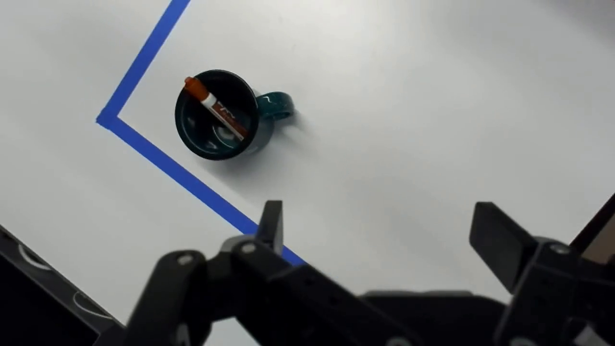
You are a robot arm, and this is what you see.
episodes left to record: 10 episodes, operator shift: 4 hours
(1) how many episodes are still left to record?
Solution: there are 10 episodes left to record.
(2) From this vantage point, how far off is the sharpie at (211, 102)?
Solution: 41.0 centimeters
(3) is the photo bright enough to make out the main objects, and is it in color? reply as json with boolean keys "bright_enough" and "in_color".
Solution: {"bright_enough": true, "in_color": true}
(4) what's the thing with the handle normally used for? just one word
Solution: drinking
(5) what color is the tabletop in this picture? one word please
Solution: white
